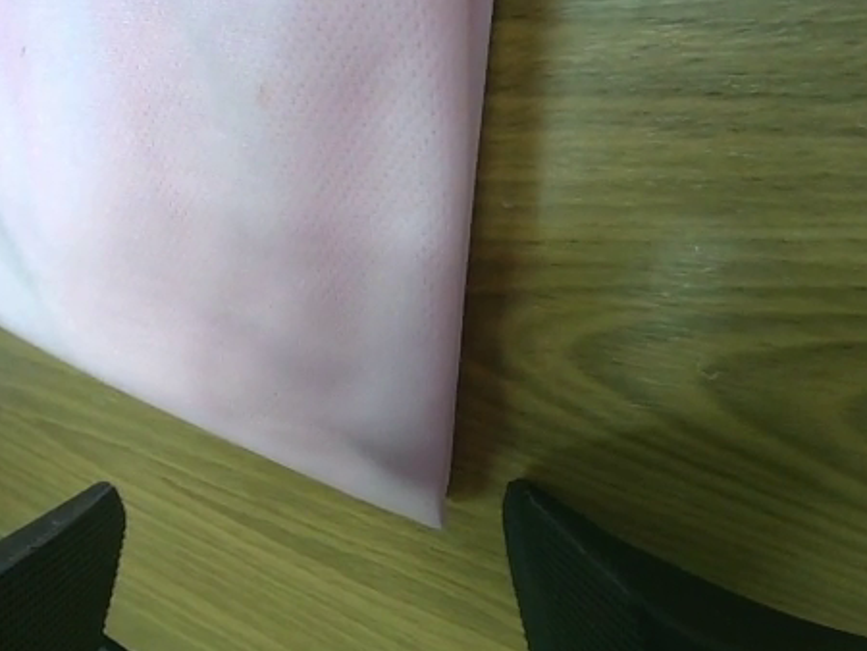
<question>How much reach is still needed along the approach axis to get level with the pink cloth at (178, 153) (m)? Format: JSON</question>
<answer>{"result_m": 0.049}</answer>
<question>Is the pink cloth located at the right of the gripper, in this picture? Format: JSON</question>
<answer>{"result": false}</answer>
